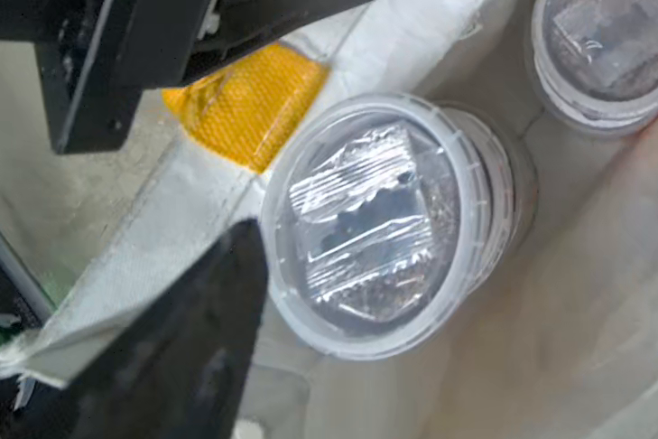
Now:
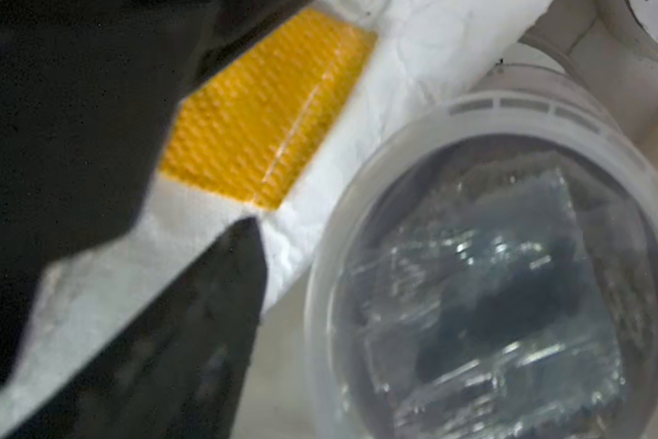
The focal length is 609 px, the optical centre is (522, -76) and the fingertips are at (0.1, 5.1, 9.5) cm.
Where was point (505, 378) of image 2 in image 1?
[369, 249]
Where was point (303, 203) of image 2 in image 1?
[275, 165]
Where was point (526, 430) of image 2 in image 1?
[376, 277]
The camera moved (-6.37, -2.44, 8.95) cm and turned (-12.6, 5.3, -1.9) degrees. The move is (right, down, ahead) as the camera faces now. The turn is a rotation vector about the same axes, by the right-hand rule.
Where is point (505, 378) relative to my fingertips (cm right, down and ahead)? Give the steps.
Match in image 1: (369, 249)
Lens distortion: small
With the camera's turn undone = (369, 249) rotated by (12.6, -5.3, 1.9) degrees = (315, 93)
Disparity in y = 93 - 378 = -285 px
Pixels from centre = 93 - (-76) = 169 px
Depth = (focal length * move down - pixels from centre * move ahead) / disparity = (609 * (-2.44) - 169 * 8.95) / (-285) = (-1485.96 - 1512.55) / (-285) = -2998.51 / (-285) = 10.5 cm
Right of the camera ≈ -0.3 cm
Down from the camera ≈ 7.3 cm
From the fingertips = (right, down, depth) - fingertips = (-0.3, 7.3, 10.5) - (0.1, 5.1, 9.5) = (-0.4, 2.2, 1.0) cm
Between the fingers? no
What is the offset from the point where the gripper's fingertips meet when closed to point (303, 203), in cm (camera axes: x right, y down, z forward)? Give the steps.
Match in image 1: (275, 165)
Lens distortion: small
With the camera's turn undone = (275, 165) rotated by (12.6, -5.3, 1.9) degrees = (218, 18)
Disparity in y = 18 - 203 = -185 px
Pixels from centre = 18 - (-76) = 94 px
Depth = (focal length * move down - pixels from centre * move ahead) / disparity = (609 * (-2.44) - 94 * 8.95) / (-185) = (-1485.96 - 841.3) / (-185) = -2327.26 / (-185) = 12.6 cm
Right of the camera ≈ -4.5 cm
Down from the camera ≈ 5.4 cm
From the fingertips = (right, down, depth) - fingertips = (-4.5, 5.4, 12.6) - (0.1, 5.1, 9.5) = (-4.6, 0.3, 3.1) cm
Between the fingers? no
